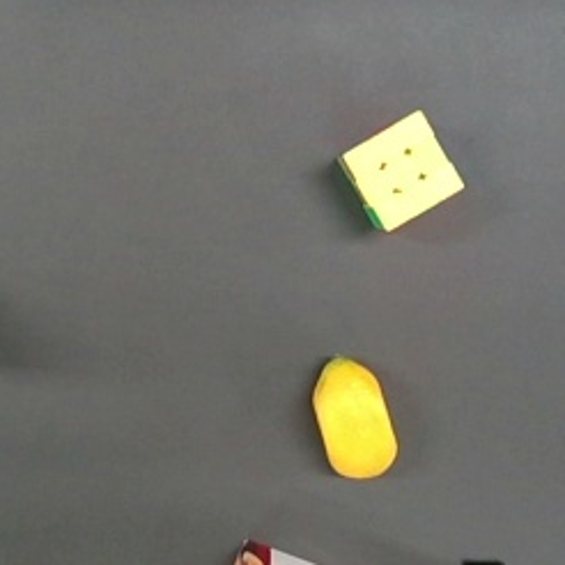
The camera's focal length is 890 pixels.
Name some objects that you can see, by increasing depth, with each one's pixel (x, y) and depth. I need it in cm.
- yellow sponge: [400, 173], 55.5 cm
- yellow lemon: [347, 400], 58.4 cm

